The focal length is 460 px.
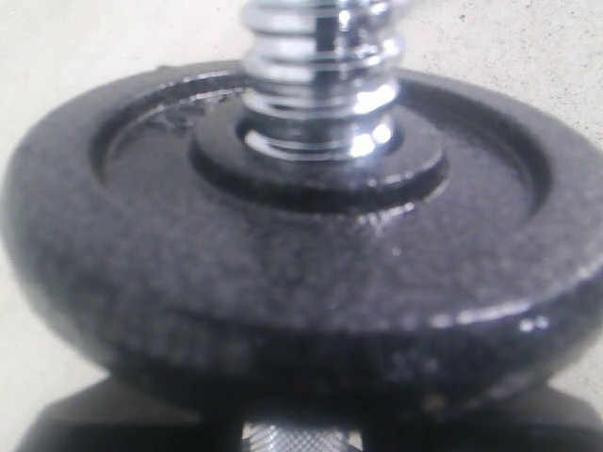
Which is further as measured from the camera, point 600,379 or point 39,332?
point 39,332

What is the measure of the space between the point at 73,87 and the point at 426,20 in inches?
8.72

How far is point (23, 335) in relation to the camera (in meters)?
0.291

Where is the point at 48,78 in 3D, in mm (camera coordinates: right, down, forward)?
(-167, -84, 312)

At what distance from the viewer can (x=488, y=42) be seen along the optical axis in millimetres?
236

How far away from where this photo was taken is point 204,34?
27.5 cm

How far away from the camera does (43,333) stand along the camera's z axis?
286mm

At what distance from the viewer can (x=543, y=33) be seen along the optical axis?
230 mm

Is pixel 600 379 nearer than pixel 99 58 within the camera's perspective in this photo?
Yes

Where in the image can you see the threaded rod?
[320,76]

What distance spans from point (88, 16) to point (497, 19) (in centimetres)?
24.7

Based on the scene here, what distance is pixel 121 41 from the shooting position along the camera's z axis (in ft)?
0.952

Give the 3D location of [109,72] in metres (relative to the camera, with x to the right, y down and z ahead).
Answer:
(-0.118, -0.083, 0.292)

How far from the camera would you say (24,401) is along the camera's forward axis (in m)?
0.283

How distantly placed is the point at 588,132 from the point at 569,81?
2.6 cm

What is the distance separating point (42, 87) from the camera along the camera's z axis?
31.3 cm

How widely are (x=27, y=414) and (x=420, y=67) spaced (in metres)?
0.302

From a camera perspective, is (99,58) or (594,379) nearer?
(594,379)
